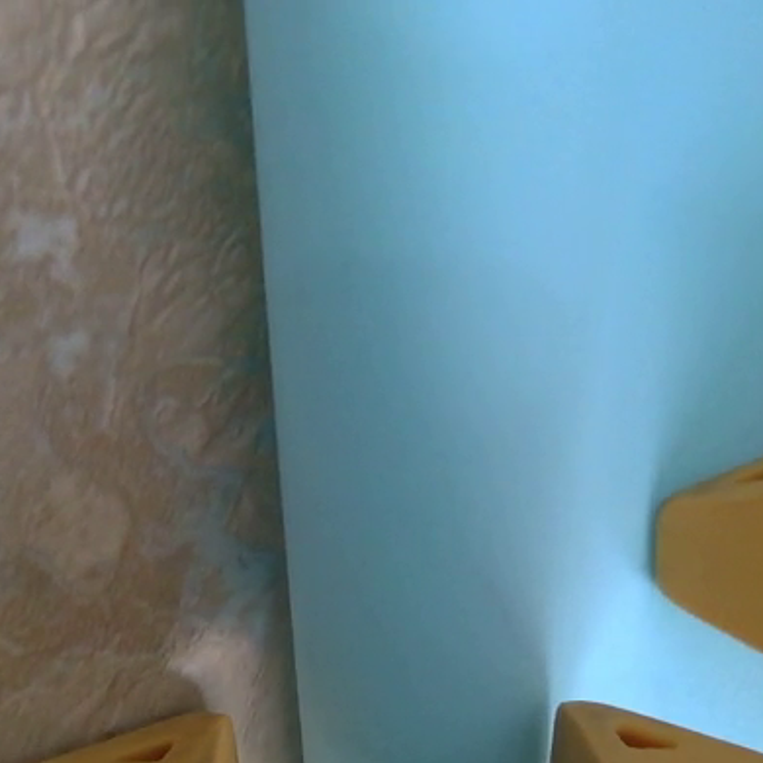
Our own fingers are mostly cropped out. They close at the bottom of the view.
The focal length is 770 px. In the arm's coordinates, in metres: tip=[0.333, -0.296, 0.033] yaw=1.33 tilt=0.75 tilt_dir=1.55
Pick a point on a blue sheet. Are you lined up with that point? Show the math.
Blue sheet: at (548, 229)
Where the gripper would land if lowered vertically: (388, 739)
Error right in the picture ≈ 0.012 m
Error up in the picture ≈ 0.061 m
Picture right, in the arm's axes = (cos(yaw), sin(yaw)) = (cos(1.33), sin(1.33)) = (0.238, 0.971)
Picture up, in the arm's axes = (-sin(yaw), cos(yaw)) = (-0.971, 0.238)
Move = error right · picture right + error up · picture up = 0.012 · (0.238, 0.971) + 0.061 · (-0.971, 0.238) = (-0.056, 0.026) m
New position = tip + move = (0.333, -0.296) + (-0.056, 0.026) = (0.277, -0.270) m
Distance to move = √((-0.056)² + 0.026²) = 0.062 m
Lined up (within 0.02 m)? 0.062 ≥ 0.02, so no
